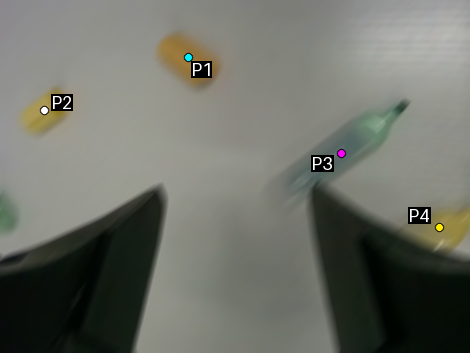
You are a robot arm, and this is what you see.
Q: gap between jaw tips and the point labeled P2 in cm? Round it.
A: 22 centimeters
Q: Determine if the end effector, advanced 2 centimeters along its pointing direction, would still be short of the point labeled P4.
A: no
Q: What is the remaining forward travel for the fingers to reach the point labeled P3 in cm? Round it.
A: 5 centimeters
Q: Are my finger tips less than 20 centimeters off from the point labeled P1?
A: yes
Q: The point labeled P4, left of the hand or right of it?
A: right
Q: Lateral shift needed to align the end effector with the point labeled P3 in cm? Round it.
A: right: 6 centimeters
